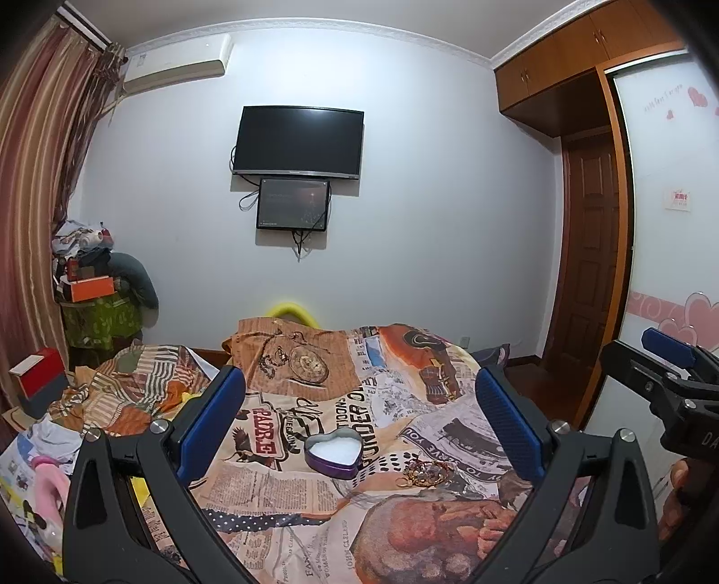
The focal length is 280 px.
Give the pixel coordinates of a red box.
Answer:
(37,378)

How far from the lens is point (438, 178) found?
1.65 meters

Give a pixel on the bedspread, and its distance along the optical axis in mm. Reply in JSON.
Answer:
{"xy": [314, 516], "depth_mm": 273}

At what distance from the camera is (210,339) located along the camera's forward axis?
1.56 meters

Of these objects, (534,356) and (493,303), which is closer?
(493,303)

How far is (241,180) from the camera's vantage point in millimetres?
1431

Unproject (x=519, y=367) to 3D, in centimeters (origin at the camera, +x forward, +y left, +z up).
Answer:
(203.4, -137.2, -67.6)

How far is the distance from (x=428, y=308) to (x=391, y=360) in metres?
0.97

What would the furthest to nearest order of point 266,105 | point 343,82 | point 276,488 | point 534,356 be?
point 534,356
point 343,82
point 266,105
point 276,488

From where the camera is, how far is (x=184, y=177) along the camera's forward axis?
4.424 feet

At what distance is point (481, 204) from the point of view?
68.45 inches

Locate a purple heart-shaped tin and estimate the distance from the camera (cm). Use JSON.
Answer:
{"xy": [332, 453], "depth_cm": 40.0}

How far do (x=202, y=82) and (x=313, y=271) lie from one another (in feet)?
5.06

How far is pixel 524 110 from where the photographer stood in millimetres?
1461

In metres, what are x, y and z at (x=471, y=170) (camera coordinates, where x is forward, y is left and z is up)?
(1.678, -0.771, 0.828)

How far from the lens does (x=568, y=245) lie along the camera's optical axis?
176.1cm

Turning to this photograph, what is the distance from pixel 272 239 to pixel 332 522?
148.7 centimetres

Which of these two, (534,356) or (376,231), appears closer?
(376,231)

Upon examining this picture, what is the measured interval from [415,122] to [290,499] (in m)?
1.93

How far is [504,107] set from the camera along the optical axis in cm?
155.1
